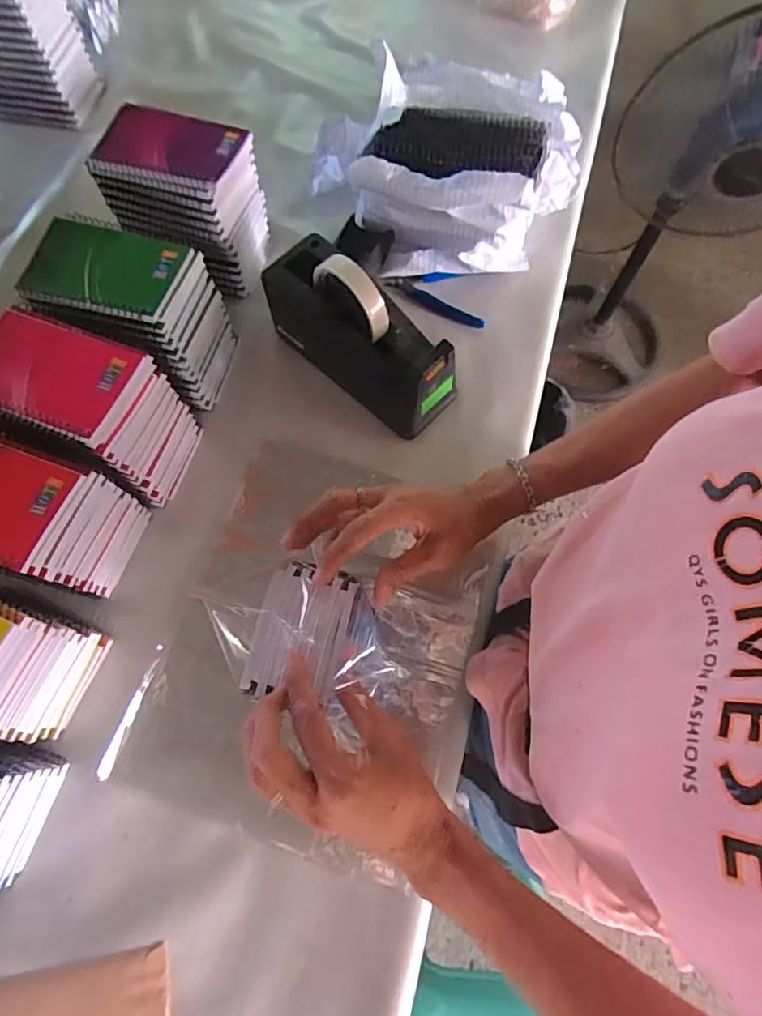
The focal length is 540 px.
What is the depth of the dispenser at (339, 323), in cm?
52.6
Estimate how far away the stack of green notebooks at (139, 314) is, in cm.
53.2
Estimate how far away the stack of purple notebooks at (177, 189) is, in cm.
57.4
